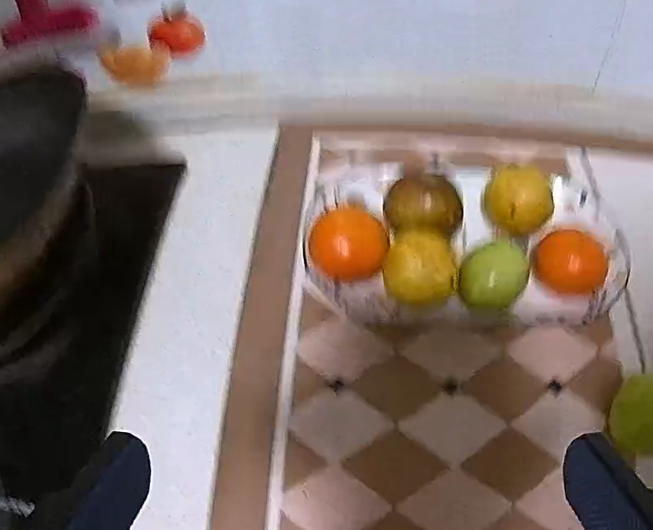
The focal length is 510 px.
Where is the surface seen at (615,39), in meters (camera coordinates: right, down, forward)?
(0.288, -0.234, 0.414)

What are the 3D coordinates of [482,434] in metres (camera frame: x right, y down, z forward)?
(0.110, 0.120, 0.332)

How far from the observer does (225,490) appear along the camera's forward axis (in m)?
0.32

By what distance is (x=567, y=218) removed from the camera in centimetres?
42.0

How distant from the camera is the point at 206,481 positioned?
0.33 m

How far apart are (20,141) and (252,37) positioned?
0.25 m

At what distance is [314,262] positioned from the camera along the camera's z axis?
37.7 centimetres

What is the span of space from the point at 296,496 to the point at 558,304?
246mm

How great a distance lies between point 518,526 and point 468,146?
1.187ft

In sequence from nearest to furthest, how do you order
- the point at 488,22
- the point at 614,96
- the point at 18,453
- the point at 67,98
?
the point at 18,453, the point at 67,98, the point at 488,22, the point at 614,96

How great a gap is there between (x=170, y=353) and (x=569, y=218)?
1.194 feet

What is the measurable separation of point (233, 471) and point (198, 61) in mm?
400

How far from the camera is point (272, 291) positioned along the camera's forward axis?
411mm

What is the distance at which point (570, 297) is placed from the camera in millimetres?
357

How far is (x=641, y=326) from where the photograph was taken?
0.37 metres

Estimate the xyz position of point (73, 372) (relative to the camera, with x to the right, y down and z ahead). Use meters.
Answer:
(-0.211, 0.086, 0.375)

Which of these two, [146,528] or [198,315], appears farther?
[198,315]

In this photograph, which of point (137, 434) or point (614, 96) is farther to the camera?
point (614, 96)

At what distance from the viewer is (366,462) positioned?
0.33m

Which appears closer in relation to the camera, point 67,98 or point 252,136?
point 67,98

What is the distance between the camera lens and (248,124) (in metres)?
0.54

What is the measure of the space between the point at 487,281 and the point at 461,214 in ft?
0.24

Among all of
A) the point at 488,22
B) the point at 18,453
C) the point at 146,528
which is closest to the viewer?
the point at 146,528
